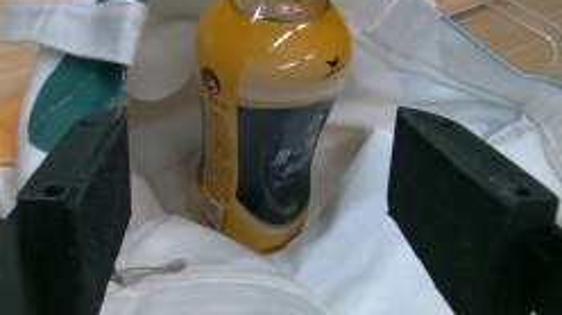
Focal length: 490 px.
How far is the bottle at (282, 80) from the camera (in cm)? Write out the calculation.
True span: about 5.2 cm
Opposite edges: (196, 55), (333, 95)
Span in pixels = sqrt((333 - 196)^2 + (95 - 55)^2) = 143 px
Distance = focal length * true span / span in pixels = 490 * 5.2 / 143 = 17.8 cm
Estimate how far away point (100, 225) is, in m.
0.08
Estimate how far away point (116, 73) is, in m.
0.19
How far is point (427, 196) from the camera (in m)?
0.09
